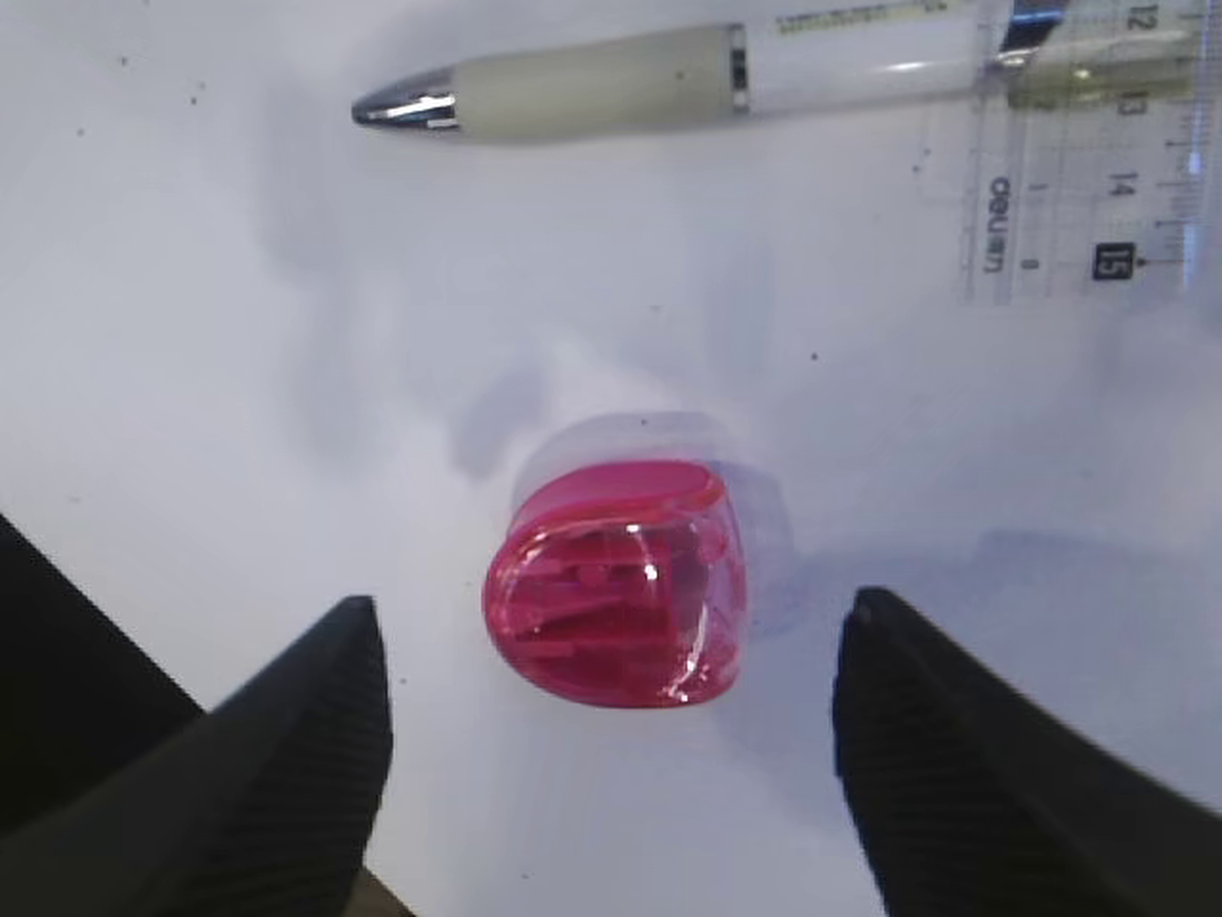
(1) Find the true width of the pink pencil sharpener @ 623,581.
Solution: 4.1 centimeters.
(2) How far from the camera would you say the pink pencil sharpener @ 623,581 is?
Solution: 14.3 centimeters.
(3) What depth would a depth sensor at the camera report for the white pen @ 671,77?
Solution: 12.7 centimeters.
